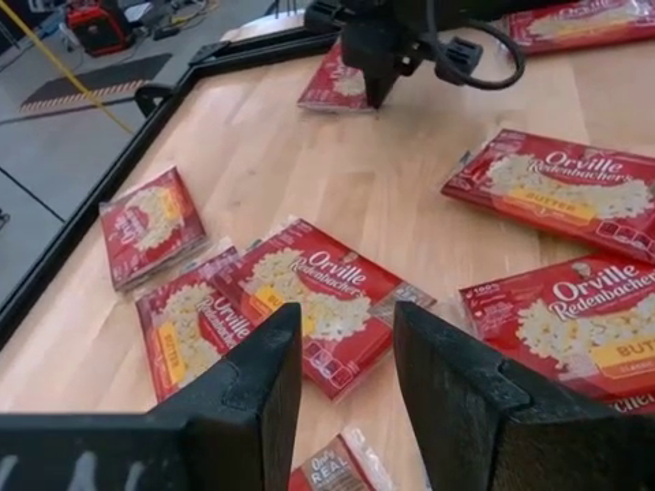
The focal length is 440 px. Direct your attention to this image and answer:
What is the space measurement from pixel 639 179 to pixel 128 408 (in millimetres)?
418

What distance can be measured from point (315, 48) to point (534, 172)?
1.383ft

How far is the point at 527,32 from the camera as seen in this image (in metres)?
0.516

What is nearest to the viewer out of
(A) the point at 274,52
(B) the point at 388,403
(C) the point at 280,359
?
(C) the point at 280,359

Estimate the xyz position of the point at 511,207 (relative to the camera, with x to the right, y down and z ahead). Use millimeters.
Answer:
(138, -28, 339)

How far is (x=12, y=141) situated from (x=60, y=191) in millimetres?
1252

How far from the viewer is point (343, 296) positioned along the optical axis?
12.82 inches

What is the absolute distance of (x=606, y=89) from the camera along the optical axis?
0.427 meters

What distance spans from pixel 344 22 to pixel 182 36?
377.5 centimetres

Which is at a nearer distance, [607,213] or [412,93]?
[607,213]

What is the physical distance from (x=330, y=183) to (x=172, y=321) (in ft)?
0.662

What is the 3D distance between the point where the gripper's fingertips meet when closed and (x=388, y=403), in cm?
19.3

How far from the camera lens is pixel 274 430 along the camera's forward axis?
70 mm

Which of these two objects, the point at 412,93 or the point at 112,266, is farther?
the point at 412,93

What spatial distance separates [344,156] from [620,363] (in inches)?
12.36

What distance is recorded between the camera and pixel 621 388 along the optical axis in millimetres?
229

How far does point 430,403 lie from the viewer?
0.083 metres

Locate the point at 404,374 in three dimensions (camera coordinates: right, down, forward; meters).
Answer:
(0.017, 0.028, 0.096)

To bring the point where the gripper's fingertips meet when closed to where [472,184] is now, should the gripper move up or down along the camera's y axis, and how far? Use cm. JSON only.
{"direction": "up", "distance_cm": 7.0}

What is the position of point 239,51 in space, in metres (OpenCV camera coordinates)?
(-0.149, -0.327, 0.738)

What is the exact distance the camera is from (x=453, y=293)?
1.061 ft

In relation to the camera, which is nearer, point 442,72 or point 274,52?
point 442,72

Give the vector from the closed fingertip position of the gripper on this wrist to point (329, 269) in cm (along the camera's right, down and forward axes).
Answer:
(-0.4, -0.1, 23.9)

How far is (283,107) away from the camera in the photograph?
583 millimetres

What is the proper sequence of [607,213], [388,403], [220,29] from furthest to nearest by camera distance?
1. [220,29]
2. [607,213]
3. [388,403]

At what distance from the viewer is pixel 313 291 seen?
33.4cm

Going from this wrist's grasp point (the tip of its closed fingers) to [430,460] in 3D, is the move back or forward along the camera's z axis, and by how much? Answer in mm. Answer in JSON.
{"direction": "back", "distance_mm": 25}
